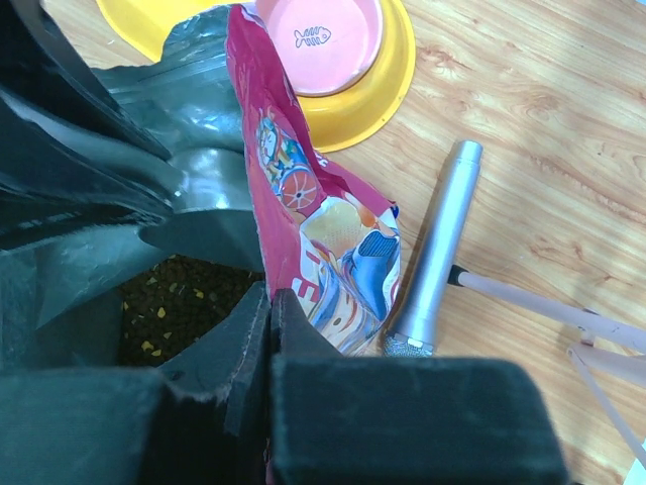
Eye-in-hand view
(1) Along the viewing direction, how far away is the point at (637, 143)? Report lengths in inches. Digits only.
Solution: 18.4
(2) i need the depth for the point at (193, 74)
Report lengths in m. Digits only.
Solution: 0.168
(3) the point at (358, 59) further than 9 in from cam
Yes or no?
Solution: yes
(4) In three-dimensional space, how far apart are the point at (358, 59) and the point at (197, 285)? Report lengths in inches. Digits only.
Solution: 10.5
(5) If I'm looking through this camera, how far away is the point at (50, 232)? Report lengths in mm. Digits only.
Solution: 152
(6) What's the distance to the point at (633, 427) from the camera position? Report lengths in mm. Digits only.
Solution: 452
